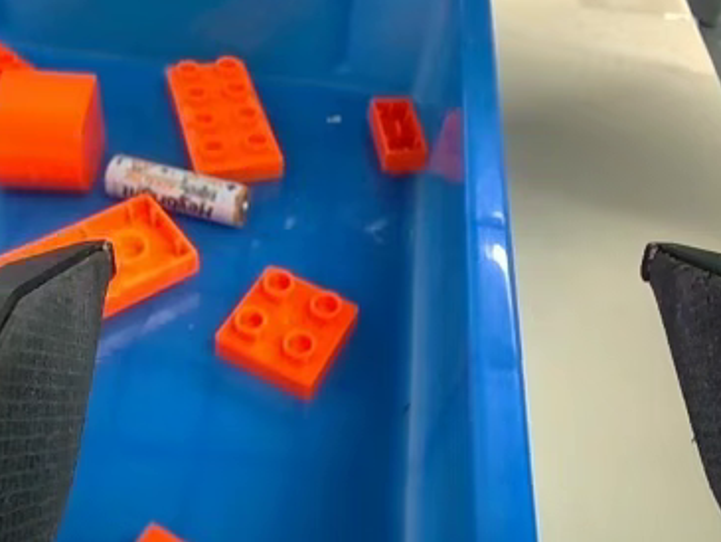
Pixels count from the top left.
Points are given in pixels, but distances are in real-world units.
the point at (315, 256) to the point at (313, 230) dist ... 0.011 m
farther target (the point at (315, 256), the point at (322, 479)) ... the point at (315, 256)
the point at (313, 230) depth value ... 0.246 m
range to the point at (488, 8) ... 0.247 m
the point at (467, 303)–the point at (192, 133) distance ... 0.129 m
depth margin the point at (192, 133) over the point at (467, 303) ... 0.087 m
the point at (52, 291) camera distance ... 0.080 m
